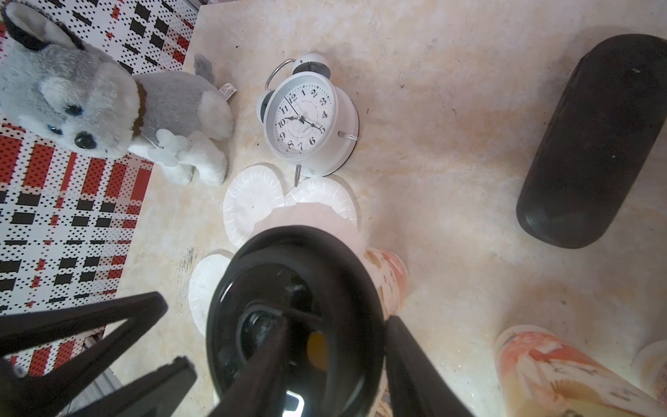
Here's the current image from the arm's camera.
deeper object, pixel (212, 35) vs pixel (474, 230)	Pixel (212, 35).
pixel (152, 150) camera depth	31.3 cm.
estimated 3D distance, pixel (405, 90) to pixel (154, 37)	52.0 cm.
dist pixel (152, 150) to pixel (474, 230)	40.3 cm.
